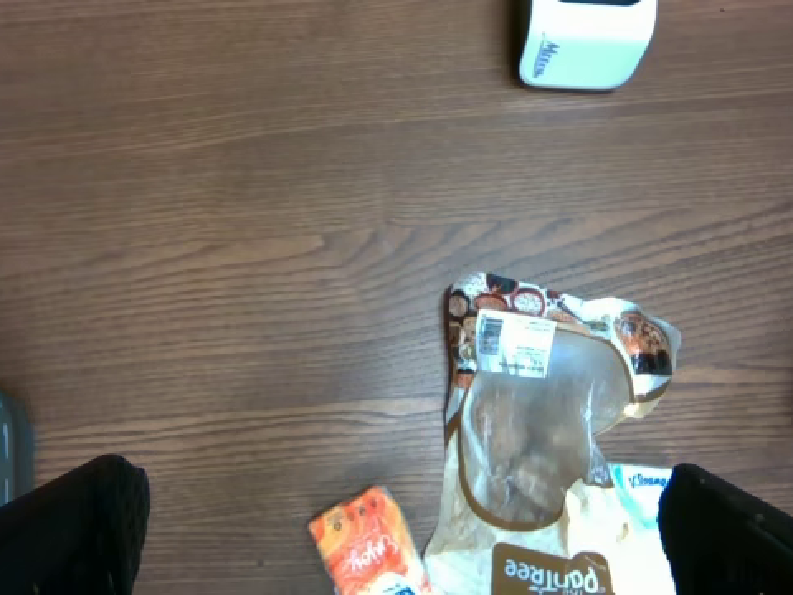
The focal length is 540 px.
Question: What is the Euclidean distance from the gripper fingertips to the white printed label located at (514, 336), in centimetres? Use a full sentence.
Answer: The white printed label located at (514, 336) is located 24.2cm from the end effector's fingertips.

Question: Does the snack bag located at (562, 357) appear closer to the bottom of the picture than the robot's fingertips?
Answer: No.

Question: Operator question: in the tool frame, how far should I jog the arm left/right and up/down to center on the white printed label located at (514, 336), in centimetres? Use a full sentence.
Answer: Aligning the claw with the white printed label located at (514, 336) in the end effector's frame takes 7.1cm right and 9.1cm down.

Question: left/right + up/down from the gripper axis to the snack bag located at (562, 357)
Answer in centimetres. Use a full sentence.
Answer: The alignment correction needed for the snack bag located at (562, 357) in the end effector's frame is 9.7cm right and 9.7cm down.

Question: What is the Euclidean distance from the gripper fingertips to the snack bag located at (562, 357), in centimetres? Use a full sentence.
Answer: The snack bag located at (562, 357) is located 23.9cm from the end effector's fingertips.

